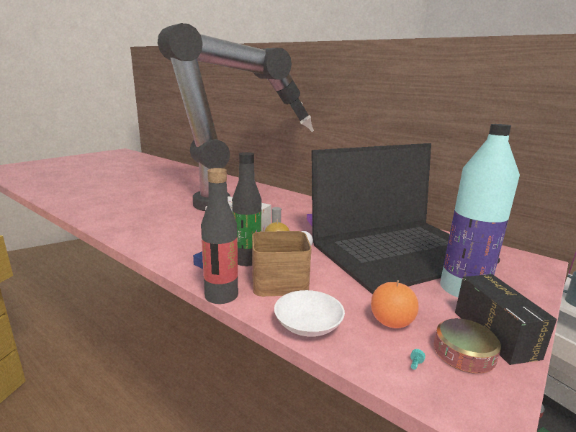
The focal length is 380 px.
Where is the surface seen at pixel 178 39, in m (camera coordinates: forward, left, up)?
(0.898, 0.262, 0.420)

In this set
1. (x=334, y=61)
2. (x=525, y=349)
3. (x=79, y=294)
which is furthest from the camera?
(x=79, y=294)

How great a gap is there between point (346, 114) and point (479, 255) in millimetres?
687

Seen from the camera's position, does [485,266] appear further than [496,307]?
Yes

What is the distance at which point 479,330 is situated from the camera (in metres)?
0.551

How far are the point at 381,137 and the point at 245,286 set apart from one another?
68.2 cm

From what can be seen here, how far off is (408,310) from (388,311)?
3.0 centimetres

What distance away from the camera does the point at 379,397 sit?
1.565ft

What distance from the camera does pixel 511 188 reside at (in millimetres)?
619

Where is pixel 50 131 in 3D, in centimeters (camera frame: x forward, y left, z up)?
(244.6, 154.8, 55.0)

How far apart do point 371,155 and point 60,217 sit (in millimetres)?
832

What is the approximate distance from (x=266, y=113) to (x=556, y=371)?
140.3 centimetres

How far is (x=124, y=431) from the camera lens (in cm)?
129.9

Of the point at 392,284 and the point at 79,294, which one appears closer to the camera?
the point at 392,284

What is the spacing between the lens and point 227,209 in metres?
0.614

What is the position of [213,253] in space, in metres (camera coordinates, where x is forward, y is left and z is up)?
(0.621, 0.123, -0.061)

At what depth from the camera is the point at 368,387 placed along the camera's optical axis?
1.605 ft

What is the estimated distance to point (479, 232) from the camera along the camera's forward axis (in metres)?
0.646

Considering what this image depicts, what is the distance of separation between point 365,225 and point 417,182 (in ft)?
0.614

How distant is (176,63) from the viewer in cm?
94.0

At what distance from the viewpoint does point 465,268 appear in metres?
0.676

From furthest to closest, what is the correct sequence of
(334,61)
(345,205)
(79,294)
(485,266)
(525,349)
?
(79,294)
(334,61)
(345,205)
(485,266)
(525,349)

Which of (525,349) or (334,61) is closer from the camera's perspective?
(525,349)
